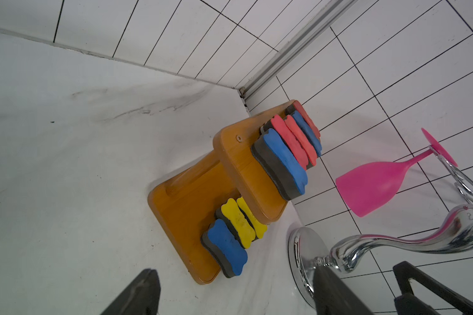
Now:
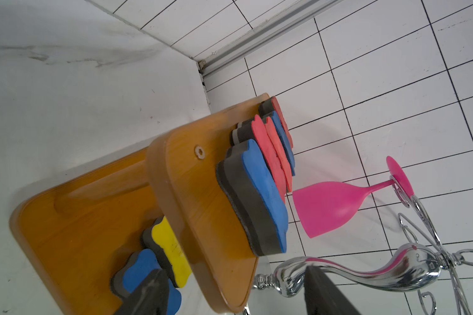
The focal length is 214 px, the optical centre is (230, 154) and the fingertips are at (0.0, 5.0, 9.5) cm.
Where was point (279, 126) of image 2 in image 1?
[301, 121]
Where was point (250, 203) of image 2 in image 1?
[273, 164]
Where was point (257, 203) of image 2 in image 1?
[277, 164]
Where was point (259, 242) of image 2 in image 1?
[285, 189]
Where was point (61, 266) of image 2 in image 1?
[174, 225]
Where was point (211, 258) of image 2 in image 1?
[254, 194]
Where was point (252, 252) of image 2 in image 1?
[282, 197]
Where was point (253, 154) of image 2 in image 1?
[272, 135]
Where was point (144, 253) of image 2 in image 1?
[218, 221]
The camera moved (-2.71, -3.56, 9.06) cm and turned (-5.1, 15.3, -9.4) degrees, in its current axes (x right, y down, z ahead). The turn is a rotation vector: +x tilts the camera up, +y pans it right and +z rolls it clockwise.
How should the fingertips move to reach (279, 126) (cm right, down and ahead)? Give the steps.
In image 1: (301, 121)
Lens distortion: small
Corrected for the turn = (301, 121) rotated by (5.1, -15.3, 9.4) degrees = (248, 111)
Disparity in x = 248 - 279 = -31 px
Pixels from centre = 248 - 230 = 18 px
Depth = (focal length * move right - pixels from centre * move ahead) / disparity = (214 * (-2.71) - 18 * 9.06) / (-31) = (-579.94 - 163.08) / (-31) = -743.02 / (-31) = 24.0 cm
Right of the camera = (x - centre x) * depth / focal length = (279 - 230) * 24.0 / 214 = 5.5 cm
Down from the camera = (y - centre y) * depth / focal length = (126 - 154) * 24.0 / 214 = -3.1 cm
Offset = (right, down, depth) - fingertips = (5.5, -3.1, 24.0) - (0.0, 5.0, 9.5) = (5.5, -8.1, 14.5) cm
Between the fingers? no
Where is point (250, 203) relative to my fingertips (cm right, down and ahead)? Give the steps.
In image 1: (273, 164)
Lens distortion: small
Corrected for the turn = (273, 164) rotated by (5.1, -15.3, 9.4) degrees = (215, 147)
Disparity in y = 147 - 203 = -56 px
Pixels from centre = 147 - 154 = -7 px
Depth = (focal length * move down - pixels from centre * move ahead) / disparity = (214 * (-3.56) - (-7) * 9.06) / (-56) = (-761.84 - (-63.42)) / (-56) = -698.42 / (-56) = 12.5 cm
Right of the camera ≈ 1.2 cm
Down from the camera ≈ 2.7 cm
Offset = (right, down, depth) - fingertips = (1.2, 2.7, 12.5) - (0.0, 5.0, 9.5) = (1.2, -2.3, 3.0) cm
Between the fingers? no
